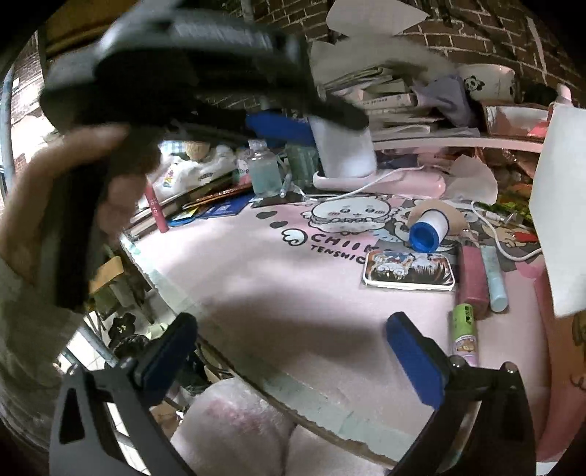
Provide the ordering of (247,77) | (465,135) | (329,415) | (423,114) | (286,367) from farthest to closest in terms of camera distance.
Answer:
1. (423,114)
2. (465,135)
3. (286,367)
4. (329,415)
5. (247,77)

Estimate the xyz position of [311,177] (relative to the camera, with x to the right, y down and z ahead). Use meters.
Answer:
(0.031, -0.119, 0.368)

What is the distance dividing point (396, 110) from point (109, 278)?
1.49 m

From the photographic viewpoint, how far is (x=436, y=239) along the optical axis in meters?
0.15

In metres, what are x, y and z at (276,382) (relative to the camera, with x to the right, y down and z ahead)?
(-0.009, 0.072, 0.105)

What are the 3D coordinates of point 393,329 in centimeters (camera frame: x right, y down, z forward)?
(5.2, 4.2, 10.3)

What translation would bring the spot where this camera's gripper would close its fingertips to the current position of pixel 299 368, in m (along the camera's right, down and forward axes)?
(0.003, 0.029, -0.020)

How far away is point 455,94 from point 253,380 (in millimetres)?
427

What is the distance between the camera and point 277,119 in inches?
5.62

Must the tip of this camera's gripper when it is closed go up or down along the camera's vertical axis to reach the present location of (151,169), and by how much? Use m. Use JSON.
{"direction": "up", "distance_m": 0.075}

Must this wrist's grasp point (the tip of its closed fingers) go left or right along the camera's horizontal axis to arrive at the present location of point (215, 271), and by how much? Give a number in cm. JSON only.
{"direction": "left", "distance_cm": 7.5}

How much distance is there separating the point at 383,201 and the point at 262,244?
164 millimetres

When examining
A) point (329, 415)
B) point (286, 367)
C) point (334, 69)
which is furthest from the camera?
point (334, 69)

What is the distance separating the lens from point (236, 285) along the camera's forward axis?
183 mm

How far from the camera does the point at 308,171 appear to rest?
1.198 feet

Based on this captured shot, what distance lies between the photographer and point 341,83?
0.32m

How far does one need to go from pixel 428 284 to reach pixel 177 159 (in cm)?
40.3

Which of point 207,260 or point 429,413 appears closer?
point 429,413

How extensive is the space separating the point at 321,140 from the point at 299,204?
17.3 cm

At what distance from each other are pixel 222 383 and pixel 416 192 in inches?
15.04

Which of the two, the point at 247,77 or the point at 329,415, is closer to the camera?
the point at 247,77

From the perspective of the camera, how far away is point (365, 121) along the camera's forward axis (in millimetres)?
114

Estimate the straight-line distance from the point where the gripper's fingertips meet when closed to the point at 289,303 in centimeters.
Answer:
2.6

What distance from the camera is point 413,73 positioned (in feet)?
0.99

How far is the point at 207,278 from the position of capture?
199mm

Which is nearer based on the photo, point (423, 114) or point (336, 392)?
point (336, 392)

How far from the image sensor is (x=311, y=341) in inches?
4.87
